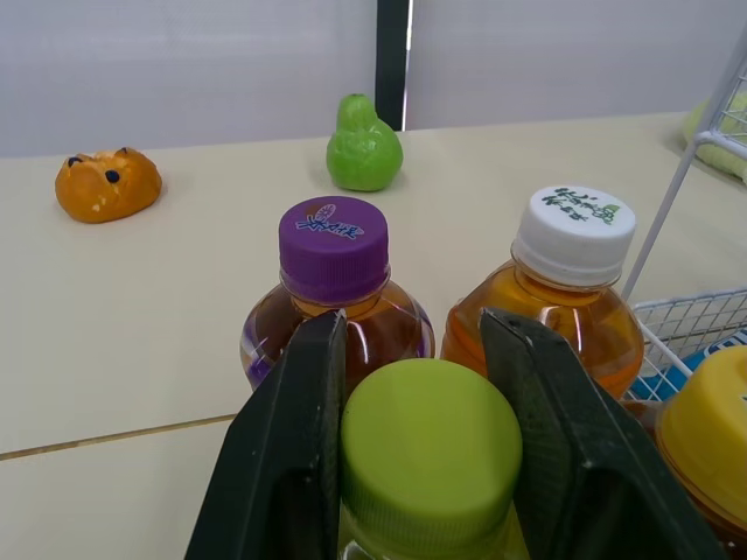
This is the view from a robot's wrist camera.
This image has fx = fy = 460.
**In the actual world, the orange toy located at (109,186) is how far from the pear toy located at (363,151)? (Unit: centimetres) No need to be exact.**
22 centimetres

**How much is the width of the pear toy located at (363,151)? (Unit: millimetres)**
70 millimetres

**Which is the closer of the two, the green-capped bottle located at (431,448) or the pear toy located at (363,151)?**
The green-capped bottle

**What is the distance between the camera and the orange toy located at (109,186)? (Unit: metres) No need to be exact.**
0.39 metres

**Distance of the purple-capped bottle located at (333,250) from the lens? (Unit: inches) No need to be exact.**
4 inches

